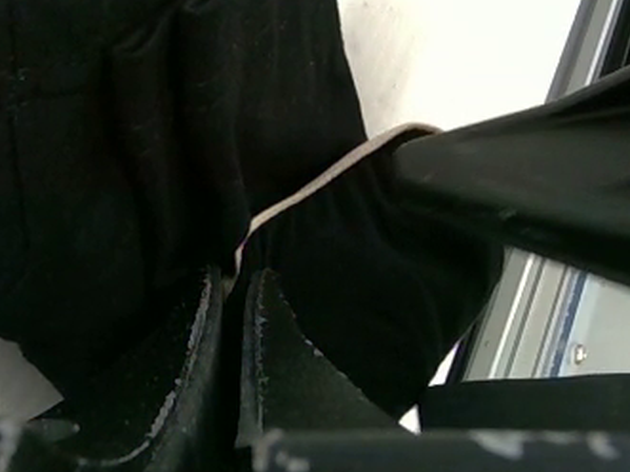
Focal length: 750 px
Which object, the surface at 334,98 or the underwear @ 99,94, has more distance to the camera? The surface at 334,98
What's the depth to the surface at 149,412? Report lengths in cm. 7.8 cm
When you look at this picture and think about how far things are from the camera, which would you say is nearer, the surface at 136,440 or the surface at 568,14? The surface at 136,440
camera to the surface at 613,33 distance pls
Report lengths in cm. 37.8 cm
